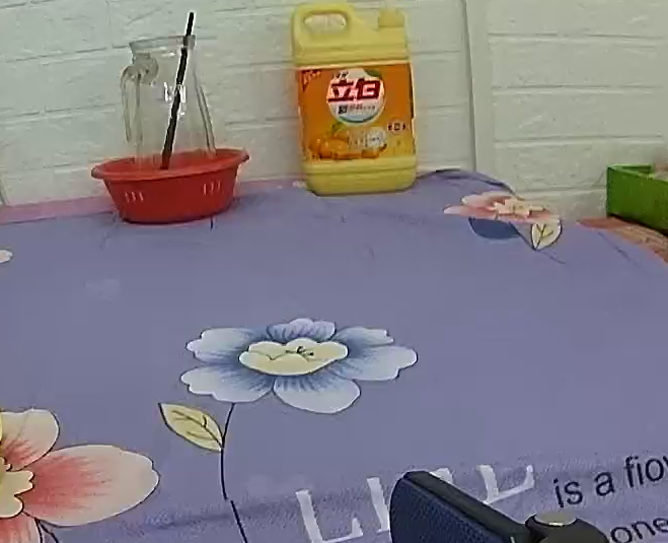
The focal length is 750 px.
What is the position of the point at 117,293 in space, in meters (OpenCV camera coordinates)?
(-0.172, 0.018, 0.585)

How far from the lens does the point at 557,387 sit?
401 millimetres

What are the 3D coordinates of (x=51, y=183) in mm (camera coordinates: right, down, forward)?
(-372, -120, 950)

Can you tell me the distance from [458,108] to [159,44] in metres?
0.436

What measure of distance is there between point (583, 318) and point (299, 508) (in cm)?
27.2

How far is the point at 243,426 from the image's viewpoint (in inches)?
14.82

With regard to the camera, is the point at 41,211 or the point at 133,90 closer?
the point at 133,90

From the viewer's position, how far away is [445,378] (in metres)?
0.420

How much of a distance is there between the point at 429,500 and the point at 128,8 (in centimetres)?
92.0

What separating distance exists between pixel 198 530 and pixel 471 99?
859 mm

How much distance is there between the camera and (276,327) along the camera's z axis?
0.505m

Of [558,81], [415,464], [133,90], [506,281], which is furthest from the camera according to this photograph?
[558,81]

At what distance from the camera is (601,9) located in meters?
1.038

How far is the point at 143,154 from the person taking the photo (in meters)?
0.834

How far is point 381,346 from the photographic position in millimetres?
464

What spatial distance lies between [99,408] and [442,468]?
19.1 cm

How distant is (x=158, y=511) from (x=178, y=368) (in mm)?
150

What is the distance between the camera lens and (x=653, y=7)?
105.4 centimetres

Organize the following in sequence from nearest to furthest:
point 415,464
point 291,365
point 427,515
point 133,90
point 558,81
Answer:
point 427,515 < point 415,464 < point 291,365 < point 133,90 < point 558,81

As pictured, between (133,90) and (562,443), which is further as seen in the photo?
(133,90)

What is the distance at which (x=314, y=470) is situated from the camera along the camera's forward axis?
0.334 meters

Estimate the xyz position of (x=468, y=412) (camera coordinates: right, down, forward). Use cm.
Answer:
(7.1, 7.0, 38.0)

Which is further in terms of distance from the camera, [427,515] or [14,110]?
[14,110]
